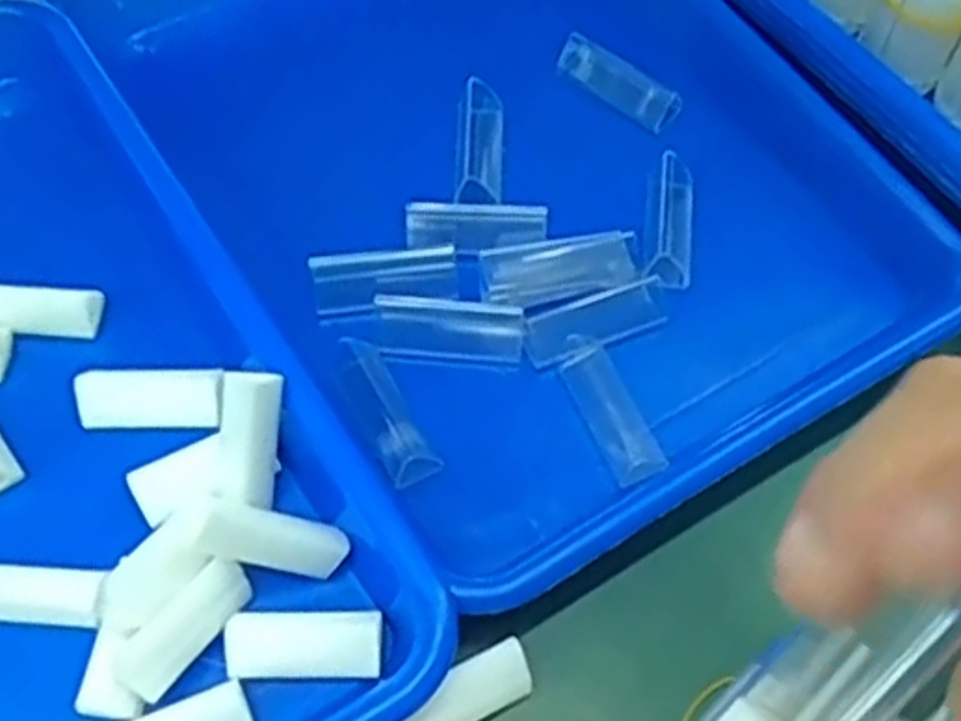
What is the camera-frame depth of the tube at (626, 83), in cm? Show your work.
Opposite edges: (562, 47), (672, 119)
Physical size across the view ≈ 5.6 cm
Size in the image = √((672 - 562)² + (119 - 47)²) = 131 px
Focal length ≈ 1040 px
Depth = focal length × physical size / size in the image = 1040 × 5.6 / 131 = 44.5 cm
